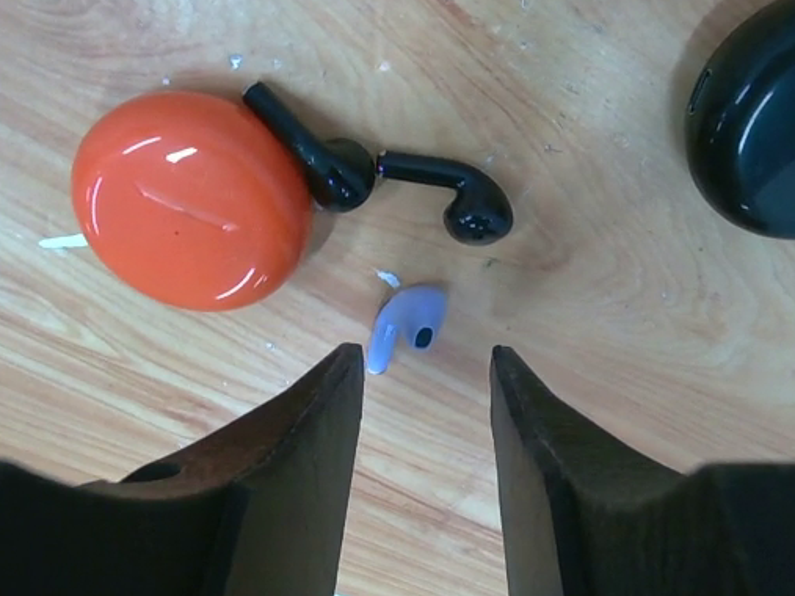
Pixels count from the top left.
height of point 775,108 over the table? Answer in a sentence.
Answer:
Measured up from the table, point 775,108 is at 19 mm.
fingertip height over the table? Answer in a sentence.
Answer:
The fingertips are 16 mm off the table.
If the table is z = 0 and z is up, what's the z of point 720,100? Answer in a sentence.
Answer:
Point 720,100 is 15 mm above the table.
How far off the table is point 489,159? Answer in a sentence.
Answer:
Relative to the table, the height of point 489,159 is 0 mm.
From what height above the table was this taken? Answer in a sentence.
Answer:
The lens's height over the table is 129 mm.
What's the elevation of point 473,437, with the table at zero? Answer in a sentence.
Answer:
Measured up from the table, point 473,437 is at 0 mm.
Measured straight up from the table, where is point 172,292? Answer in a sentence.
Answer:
Point 172,292 is 21 mm above the table.
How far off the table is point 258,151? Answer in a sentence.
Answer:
Point 258,151 is 16 mm above the table.
